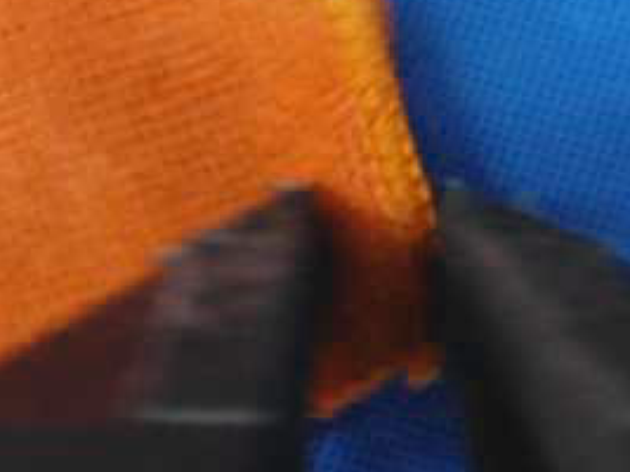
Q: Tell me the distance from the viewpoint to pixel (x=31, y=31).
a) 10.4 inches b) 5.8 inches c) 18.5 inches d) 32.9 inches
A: b
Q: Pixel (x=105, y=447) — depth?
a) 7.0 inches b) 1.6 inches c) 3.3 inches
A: c
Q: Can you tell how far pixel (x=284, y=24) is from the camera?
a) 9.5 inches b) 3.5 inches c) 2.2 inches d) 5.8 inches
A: d
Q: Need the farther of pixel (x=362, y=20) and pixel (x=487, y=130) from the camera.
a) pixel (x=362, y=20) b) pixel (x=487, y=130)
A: b
